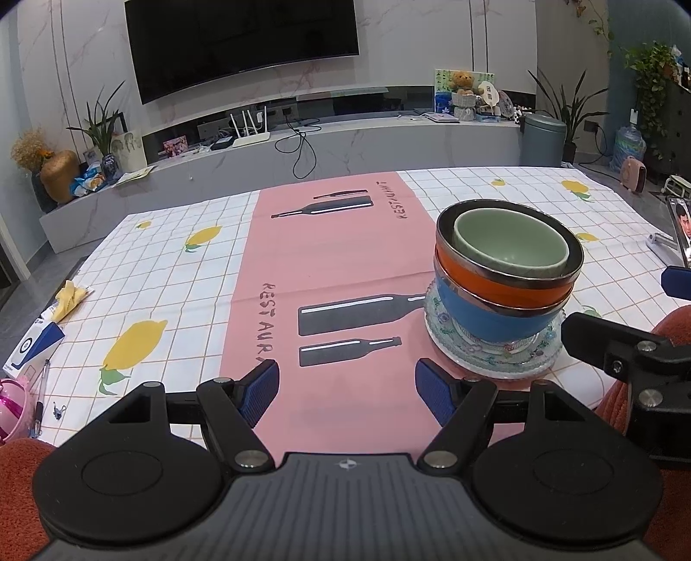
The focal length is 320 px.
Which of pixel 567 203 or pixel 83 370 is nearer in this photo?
pixel 83 370

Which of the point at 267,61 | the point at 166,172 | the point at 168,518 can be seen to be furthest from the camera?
the point at 166,172

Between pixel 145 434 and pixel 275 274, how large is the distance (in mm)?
344

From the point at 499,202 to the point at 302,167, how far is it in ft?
4.487

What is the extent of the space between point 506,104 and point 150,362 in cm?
199.7

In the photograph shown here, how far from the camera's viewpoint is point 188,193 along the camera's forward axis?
1.479 m

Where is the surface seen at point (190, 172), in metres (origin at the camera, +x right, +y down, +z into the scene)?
(-0.787, -0.589, 1.416)

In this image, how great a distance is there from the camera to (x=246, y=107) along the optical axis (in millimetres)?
1447

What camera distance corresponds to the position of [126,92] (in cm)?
124.7

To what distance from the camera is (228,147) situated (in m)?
1.418

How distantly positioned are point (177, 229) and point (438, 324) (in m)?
0.499

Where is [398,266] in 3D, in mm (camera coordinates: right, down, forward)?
(63, -27, 387)

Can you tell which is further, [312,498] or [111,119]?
[111,119]

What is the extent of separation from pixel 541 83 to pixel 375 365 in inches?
82.19

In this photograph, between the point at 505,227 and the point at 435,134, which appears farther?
the point at 435,134

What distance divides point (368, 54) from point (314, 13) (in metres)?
0.370

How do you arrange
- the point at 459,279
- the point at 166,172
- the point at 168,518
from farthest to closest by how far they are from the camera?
the point at 166,172
the point at 459,279
the point at 168,518

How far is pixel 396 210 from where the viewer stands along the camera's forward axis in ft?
1.632

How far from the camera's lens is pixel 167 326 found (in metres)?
0.341

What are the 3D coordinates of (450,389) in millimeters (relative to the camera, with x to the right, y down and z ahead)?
(35, 35, 103)

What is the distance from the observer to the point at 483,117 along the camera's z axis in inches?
57.57

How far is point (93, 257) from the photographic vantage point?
51.5 cm

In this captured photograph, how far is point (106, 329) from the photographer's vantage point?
0.347m
